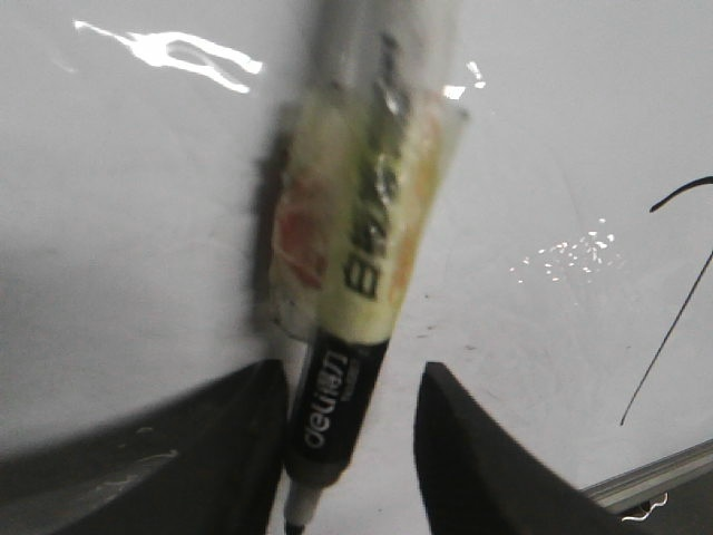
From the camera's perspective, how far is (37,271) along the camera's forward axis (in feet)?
0.297

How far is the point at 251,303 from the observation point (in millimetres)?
112

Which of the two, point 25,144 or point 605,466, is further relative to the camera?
point 605,466

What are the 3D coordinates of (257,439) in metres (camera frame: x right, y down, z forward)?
(-0.018, 0.036, 0.102)

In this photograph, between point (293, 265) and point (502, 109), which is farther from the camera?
point (502, 109)

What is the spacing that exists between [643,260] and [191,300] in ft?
0.443

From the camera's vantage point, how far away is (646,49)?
0.132m

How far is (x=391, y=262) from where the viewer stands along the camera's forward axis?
0.094m

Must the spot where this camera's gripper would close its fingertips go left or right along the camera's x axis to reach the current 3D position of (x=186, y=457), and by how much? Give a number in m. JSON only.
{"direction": "left", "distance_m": 0.023}

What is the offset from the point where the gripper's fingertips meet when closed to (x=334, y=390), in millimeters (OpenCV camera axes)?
(-4, -6, -15)

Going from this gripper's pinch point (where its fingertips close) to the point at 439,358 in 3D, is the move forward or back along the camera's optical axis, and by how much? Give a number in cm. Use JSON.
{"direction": "forward", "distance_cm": 3.0}

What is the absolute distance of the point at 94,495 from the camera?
66 mm

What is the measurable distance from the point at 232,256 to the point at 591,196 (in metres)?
0.096

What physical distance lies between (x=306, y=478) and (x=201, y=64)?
0.253 ft

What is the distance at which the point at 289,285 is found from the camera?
102 millimetres

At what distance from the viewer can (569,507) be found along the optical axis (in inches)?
2.69

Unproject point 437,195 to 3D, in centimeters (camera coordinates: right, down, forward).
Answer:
(1.8, -1.1, 12.3)

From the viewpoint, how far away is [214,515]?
77mm

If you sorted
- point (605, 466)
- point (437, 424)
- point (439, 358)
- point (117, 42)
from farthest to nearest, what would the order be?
point (605, 466)
point (439, 358)
point (437, 424)
point (117, 42)

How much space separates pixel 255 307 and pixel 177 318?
0.015 metres

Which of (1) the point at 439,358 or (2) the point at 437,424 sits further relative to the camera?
(1) the point at 439,358

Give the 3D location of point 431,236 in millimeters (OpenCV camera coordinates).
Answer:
(17, -2, 127)

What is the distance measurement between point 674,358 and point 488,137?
13.7 cm

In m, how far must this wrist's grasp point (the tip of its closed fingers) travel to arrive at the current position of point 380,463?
0.047

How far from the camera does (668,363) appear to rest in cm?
20.5

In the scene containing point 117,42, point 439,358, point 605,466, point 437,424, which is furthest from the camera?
point 605,466

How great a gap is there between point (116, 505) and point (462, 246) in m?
0.091
